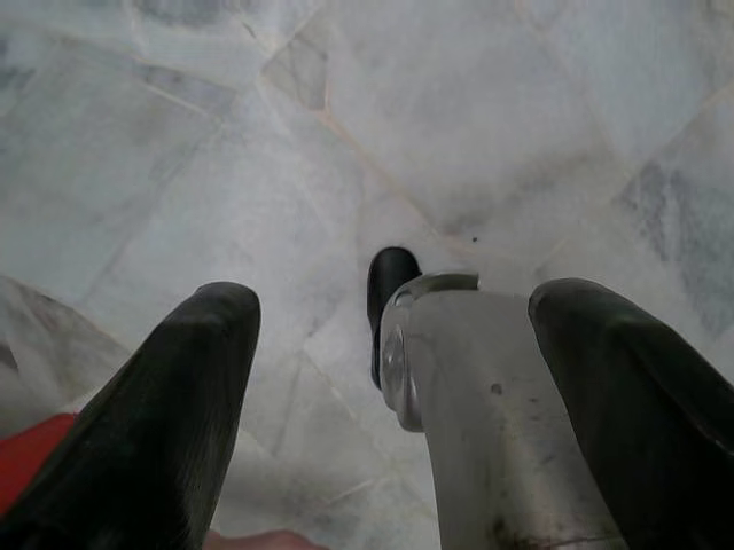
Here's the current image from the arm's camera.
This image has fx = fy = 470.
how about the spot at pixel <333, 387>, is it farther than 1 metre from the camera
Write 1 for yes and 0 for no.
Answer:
0
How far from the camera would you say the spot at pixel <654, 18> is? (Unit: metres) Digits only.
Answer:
0.597
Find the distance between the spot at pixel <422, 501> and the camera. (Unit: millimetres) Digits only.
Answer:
651
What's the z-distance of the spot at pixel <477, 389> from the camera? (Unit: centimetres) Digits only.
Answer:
14.0
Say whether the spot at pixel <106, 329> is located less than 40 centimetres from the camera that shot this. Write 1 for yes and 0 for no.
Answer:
0
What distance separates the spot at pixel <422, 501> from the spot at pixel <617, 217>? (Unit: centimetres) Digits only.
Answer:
47.2
